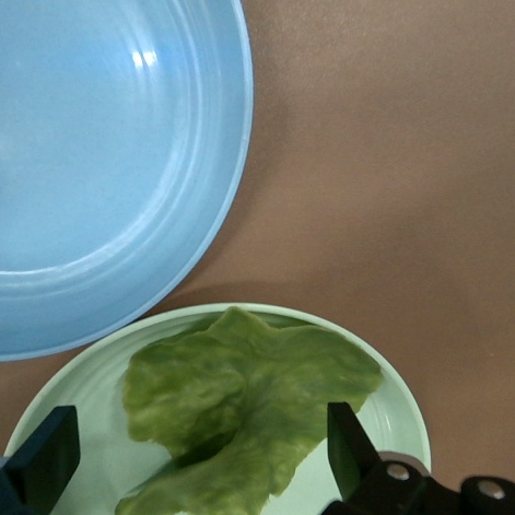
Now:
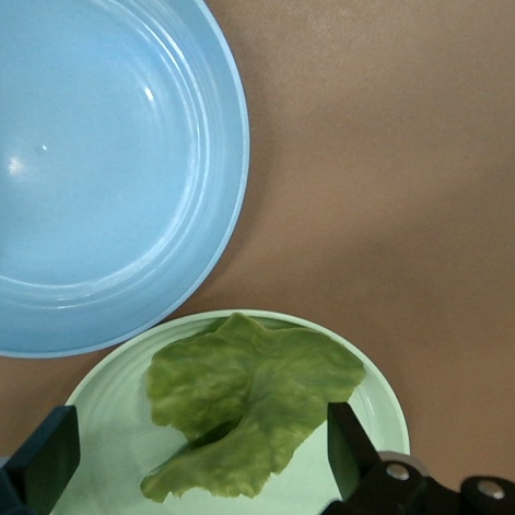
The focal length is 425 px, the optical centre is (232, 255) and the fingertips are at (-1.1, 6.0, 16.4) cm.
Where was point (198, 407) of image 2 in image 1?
[185, 418]
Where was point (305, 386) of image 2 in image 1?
[311, 393]
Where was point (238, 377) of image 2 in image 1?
[233, 383]
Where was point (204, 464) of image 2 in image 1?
[192, 486]
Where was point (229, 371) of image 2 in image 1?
[221, 376]
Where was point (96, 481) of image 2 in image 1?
[62, 506]
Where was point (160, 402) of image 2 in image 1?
[138, 414]
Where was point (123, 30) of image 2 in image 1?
out of view
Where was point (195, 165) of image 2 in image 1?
[184, 126]
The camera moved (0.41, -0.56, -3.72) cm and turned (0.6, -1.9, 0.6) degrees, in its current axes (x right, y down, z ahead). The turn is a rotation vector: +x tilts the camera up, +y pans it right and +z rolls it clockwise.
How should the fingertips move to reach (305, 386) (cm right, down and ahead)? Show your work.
In image 1: (311, 393)
Lens distortion: small
Corrected for the turn = (311, 393) rotated by (-0.6, 1.9, -0.6) degrees = (327, 398)
Shift in x = 327 - 305 = 22 px
Pixels from centre = 327 - 232 = 95 px
Depth = (focal length · move right - pixels from centre · move ahead) / shift = (425 · 0.41 - 95 · (-3.72)) / 22 = (174.25 - (-353.4)) / 22 = 527.65 / 22 = 24.0 cm
Right of the camera = (x - centre x) · depth / focal length = (305 - 232) · 24.0 / 425 = 4.1 cm
Down from the camera = (y - centre y) · depth / focal length = (386 - 255) · 24.0 / 425 = 7.4 cm
From the fingertips = (right, down, depth) - fingertips = (4.1, 7.4, 24.0) - (-1.1, 6.0, 16.4) = (5.2, 1.4, 7.6) cm
Between the fingers? no
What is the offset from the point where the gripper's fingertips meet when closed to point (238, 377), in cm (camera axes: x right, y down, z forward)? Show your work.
In image 1: (233, 383)
Lens distortion: small
Corrected for the turn = (233, 383) rotated by (-0.6, 1.9, -0.6) degrees = (248, 388)
Shift in y = 388 - 377 = 11 px
Pixels from centre = 388 - 255 = 133 px
Depth = (focal length · move down - pixels from centre · move ahead) / shift = (425 · (-0.56) - 133 · (-3.72)) / 11 = (-238 - (-494.76)) / 11 = 256.76 / 11 = 23.3 cm
Right of the camera = (x - centre x) · depth / focal length = (238 - 232) · 23.3 / 425 = 0.3 cm
Down from the camera = (y - centre y) · depth / focal length = (377 - 255) · 23.3 / 425 = 6.7 cm
From the fingertips = (right, down, depth) - fingertips = (0.3, 6.7, 23.3) - (-1.1, 6.0, 16.4) = (1.4, 0.7, 6.9) cm
Between the fingers? no
